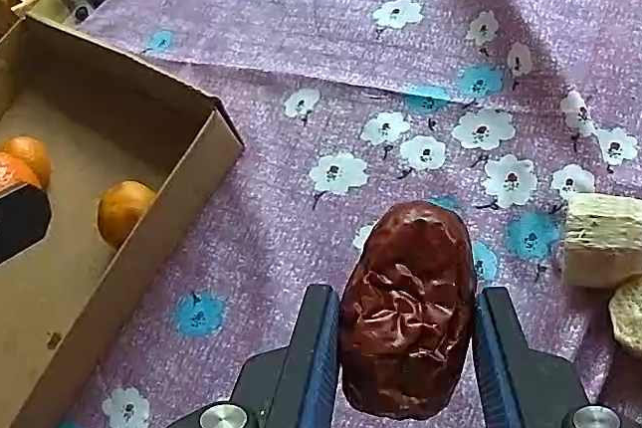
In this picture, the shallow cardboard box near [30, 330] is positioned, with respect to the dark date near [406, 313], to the left.
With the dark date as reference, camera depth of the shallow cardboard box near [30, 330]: farther.
